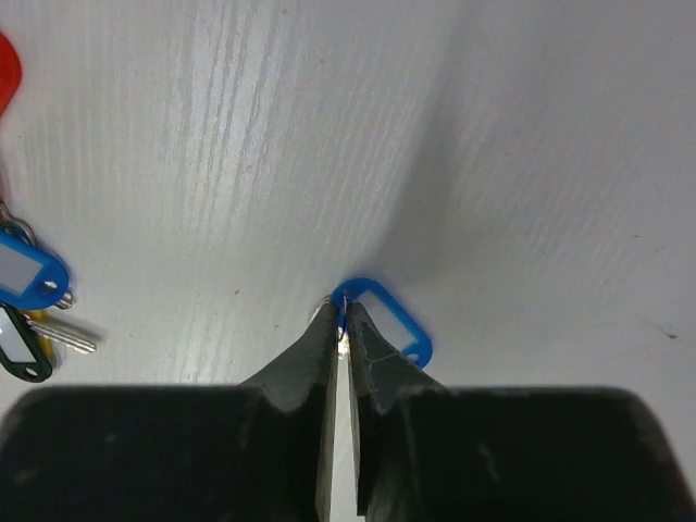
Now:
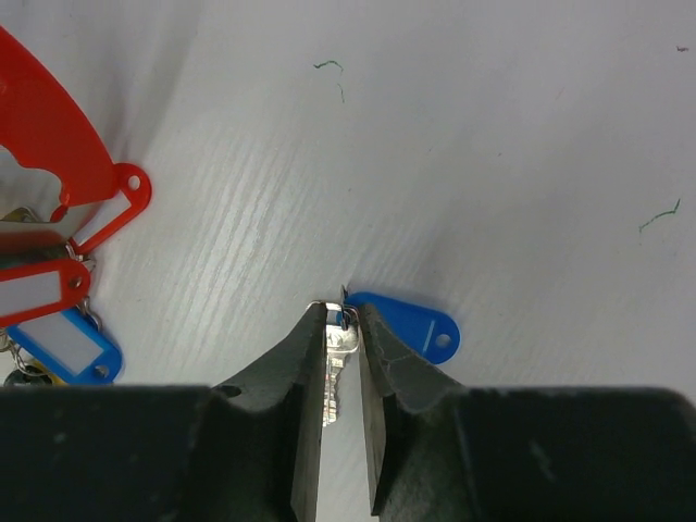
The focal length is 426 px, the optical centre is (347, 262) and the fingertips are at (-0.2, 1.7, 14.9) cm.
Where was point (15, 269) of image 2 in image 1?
out of view
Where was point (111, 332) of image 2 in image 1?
[46, 242]
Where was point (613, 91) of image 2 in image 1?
out of view
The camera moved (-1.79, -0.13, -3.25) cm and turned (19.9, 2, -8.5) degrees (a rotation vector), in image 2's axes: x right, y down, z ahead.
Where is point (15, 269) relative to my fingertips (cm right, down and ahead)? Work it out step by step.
Match in image 1: out of view, so can't triangulate
Depth by eye ≈ 15.0 cm
Right of the camera ≈ -11.9 cm
Down from the camera ≈ 0.2 cm
Offset = (right, down, depth) − fingertips = (-11.9, 0.2, 15.0) − (-0.2, 1.7, 14.9) = (-11.7, -1.5, 0.1) cm
Is that point where the fingertips would close? no
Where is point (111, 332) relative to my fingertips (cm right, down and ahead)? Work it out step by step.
Match in image 1: (46, 242)
Lens distortion: small
Corrected for the turn = (46, 242) rotated by (-19.9, -2, 8.5) degrees = (10, 346)
Parallax in x = 10 − 111 = -101 px
Pixels from centre = 10 − 347 = -337 px
Depth = (focal length × move right − pixels from centre × move ahead) ÷ parallax = (426 × (-1.79) − (-337) × (-3.25)) ÷ (-101) = (-762.54 − 1095.25) ÷ (-101) = -1857.79 ÷ (-101) = 18.4 cm
Right of the camera = (x − centre x) × depth ÷ focal length = (111 − 347) × 18.4 ÷ 426 = -10.2 cm
Down from the camera = (y − centre y) × depth ÷ focal length = (332 − 262) × 18.4 ÷ 426 = 3.0 cm
Offset = (right, down, depth) − fingertips = (-10.2, 3.0, 18.4) − (-0.2, 1.7, 14.9) = (-10.0, 1.3, 3.5) cm
Is that point where the fingertips would close? no
